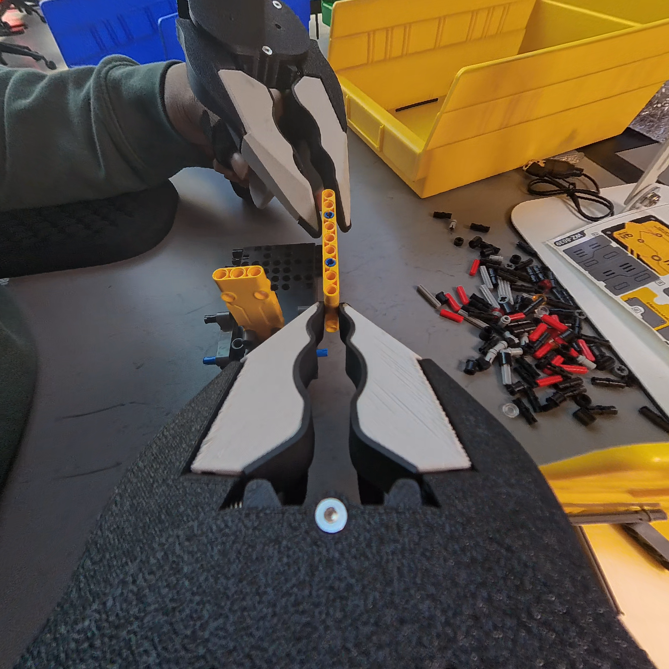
From the look of it, the spot at [197, 344] is 20.4 cm from the camera.
The camera's distance to the grey table @ [126, 398] comes out to 18.5 cm.
The spot at [379, 123] is at a depth of 26.5 cm.
The z-distance from the camera to the spot at [386, 383] is 8.7 cm.
